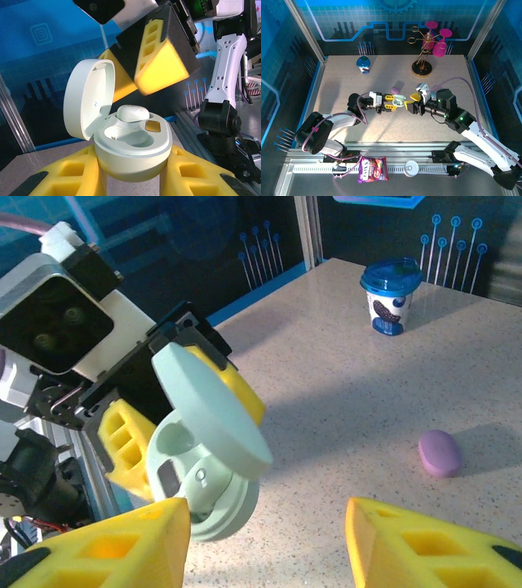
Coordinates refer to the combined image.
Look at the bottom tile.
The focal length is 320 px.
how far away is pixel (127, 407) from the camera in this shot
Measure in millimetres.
164 mm
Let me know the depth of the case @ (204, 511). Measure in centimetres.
11.0 cm
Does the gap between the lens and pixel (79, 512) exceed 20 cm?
yes
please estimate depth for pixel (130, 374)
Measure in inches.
7.2 in
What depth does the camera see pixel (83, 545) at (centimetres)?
6.6 cm
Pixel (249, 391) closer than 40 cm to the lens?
yes
